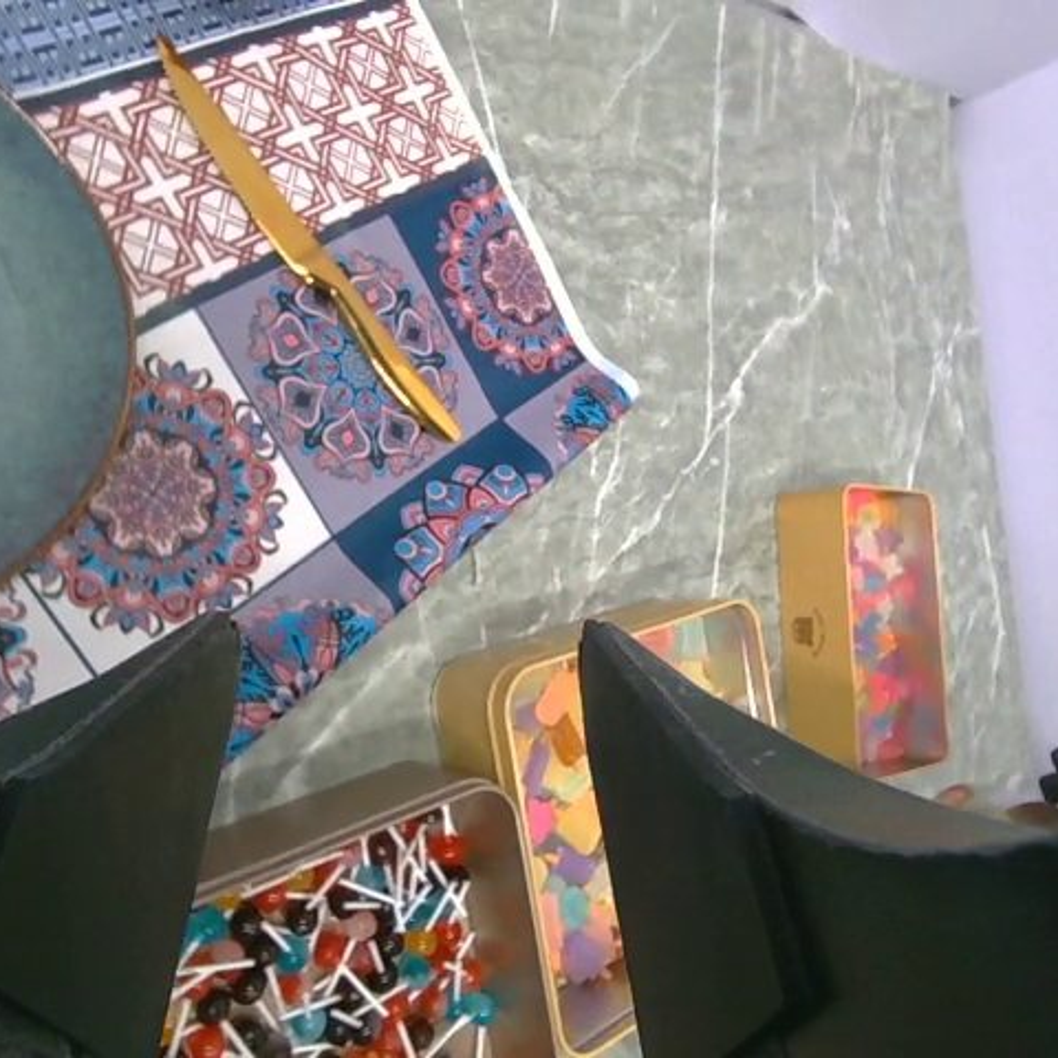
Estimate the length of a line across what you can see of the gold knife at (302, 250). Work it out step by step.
True size ~ 20.1 cm
Endpoints: (163, 65), (441, 435)
Size in the image = sqrt((441 - 163)**2 + (435 - 65)**2) = 463 px
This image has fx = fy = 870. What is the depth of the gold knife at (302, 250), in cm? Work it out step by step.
Depth = focal length * true size / size in the image = 870 * 20.1 / 463 = 37.8 cm
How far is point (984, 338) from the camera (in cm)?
78.2
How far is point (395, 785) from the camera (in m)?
0.372
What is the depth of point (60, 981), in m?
0.083
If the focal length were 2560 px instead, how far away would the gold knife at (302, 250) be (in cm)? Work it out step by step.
Depth = focal length * true size / size in the image = 2560 * 20.1 / 463 = 111.1 cm
